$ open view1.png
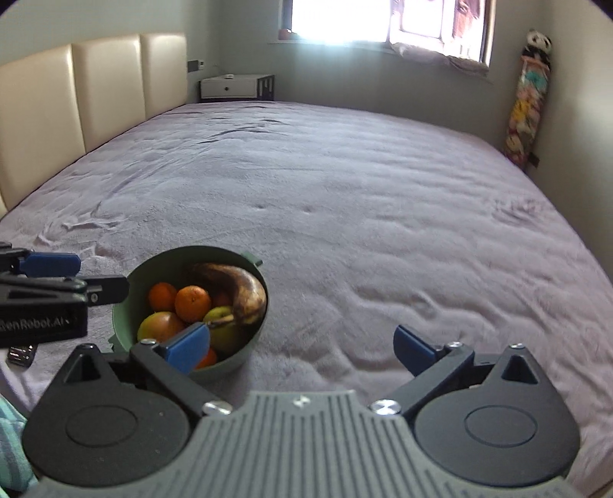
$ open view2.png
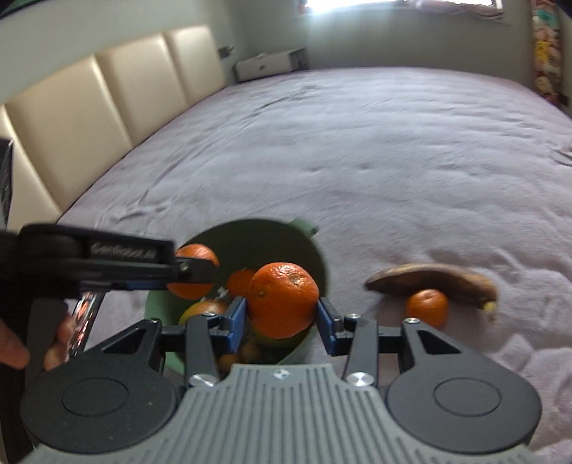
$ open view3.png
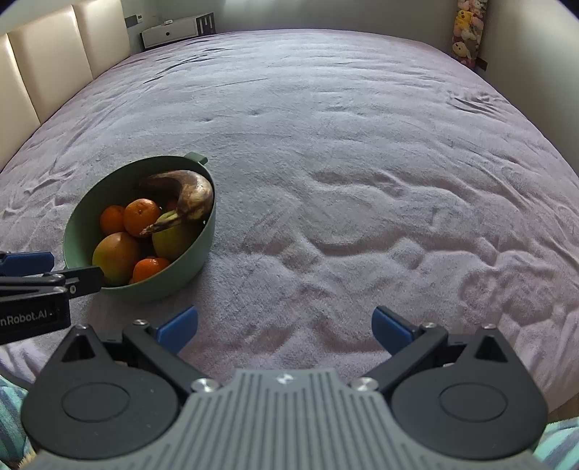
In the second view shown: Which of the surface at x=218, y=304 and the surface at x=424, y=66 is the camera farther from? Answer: the surface at x=424, y=66
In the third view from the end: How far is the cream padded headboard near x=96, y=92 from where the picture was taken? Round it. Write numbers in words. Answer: eighty-six centimetres
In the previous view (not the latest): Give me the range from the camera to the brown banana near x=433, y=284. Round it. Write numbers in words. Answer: twenty-five centimetres
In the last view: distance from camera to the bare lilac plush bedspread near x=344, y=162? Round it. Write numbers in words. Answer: thirty-nine centimetres
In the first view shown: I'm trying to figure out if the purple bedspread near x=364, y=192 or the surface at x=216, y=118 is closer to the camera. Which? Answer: the purple bedspread near x=364, y=192
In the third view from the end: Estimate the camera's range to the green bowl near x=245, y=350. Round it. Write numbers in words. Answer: twenty-nine centimetres
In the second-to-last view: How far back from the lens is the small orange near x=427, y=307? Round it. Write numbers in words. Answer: twenty-three centimetres
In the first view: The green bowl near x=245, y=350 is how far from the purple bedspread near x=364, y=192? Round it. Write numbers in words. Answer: fifty-two centimetres
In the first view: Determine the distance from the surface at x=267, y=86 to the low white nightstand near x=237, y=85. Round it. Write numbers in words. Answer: twenty-seven centimetres
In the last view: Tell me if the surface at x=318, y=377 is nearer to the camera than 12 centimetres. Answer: yes
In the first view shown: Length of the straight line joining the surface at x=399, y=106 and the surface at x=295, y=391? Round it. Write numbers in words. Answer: two hundred twenty-six centimetres
